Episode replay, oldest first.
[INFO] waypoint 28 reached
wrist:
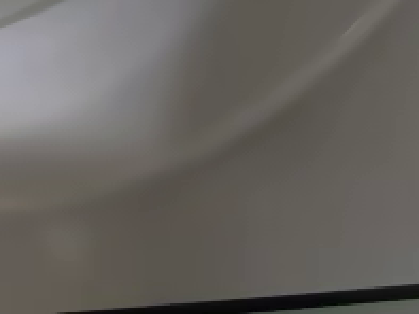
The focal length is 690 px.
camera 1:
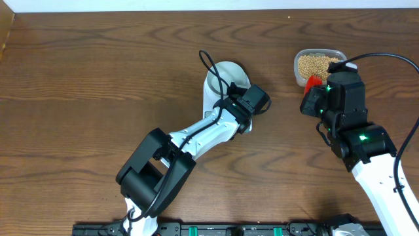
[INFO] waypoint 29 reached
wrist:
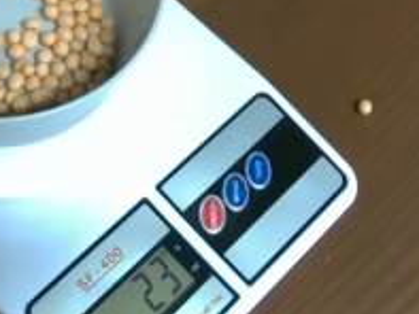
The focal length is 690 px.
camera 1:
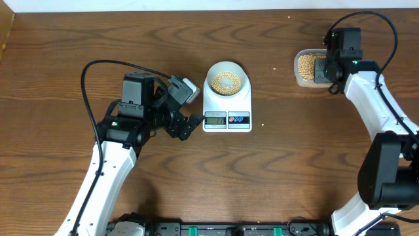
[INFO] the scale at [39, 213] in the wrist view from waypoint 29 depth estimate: 264 millimetres
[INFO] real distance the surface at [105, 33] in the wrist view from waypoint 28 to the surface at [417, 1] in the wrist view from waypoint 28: 40 millimetres
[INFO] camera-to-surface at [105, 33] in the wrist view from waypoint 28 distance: 85 millimetres
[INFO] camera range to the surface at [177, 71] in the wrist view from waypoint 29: 304 millimetres
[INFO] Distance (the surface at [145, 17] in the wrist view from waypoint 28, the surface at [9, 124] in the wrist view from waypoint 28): 22 millimetres
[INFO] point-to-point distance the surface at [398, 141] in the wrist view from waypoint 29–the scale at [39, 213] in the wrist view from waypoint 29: 174 millimetres
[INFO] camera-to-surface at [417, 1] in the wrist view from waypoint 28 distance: 93 millimetres
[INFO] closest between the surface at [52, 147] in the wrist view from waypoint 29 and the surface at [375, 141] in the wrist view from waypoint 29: the surface at [52, 147] in the wrist view from waypoint 29
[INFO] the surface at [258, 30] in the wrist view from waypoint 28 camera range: 87 millimetres
